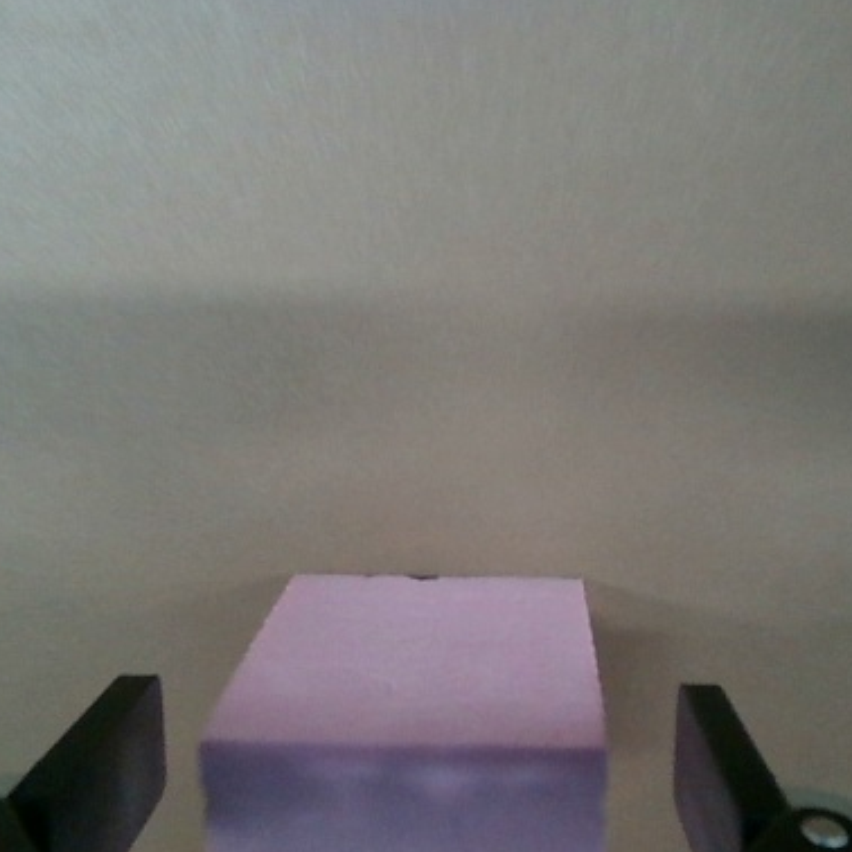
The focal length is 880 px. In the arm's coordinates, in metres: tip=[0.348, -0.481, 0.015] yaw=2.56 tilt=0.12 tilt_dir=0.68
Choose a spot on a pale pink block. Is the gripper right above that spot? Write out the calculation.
Pale pink block: pixel (409, 717)
Going straight down, the gripper lands at: (421, 727)
Gap right in the picture ≈ 0.002 m
Gap up in the picture ≈ 0.022 m
Picture right, in the arm's axes = (cos(yaw), sin(yaw)) = (cos(2.56), sin(2.56)) = (-0.836, 0.549)
Picture up, in the arm's axes = (-sin(yaw), cos(yaw)) = (-0.549, -0.836)
Move = gap right × picture right + gap up × picture up = 0.002 × (-0.836, 0.549) + 0.022 × (-0.549, -0.836) = (-0.014, -0.017) m
Goal = tip + move = (0.348, -0.481) + (-0.014, -0.017) = (0.334, -0.498) m
Length of the move = √((-0.014)² + (-0.017)²) = 0.022 m
Lined up (within 0.02 m)? 0.022 ≥ 0.02, so no
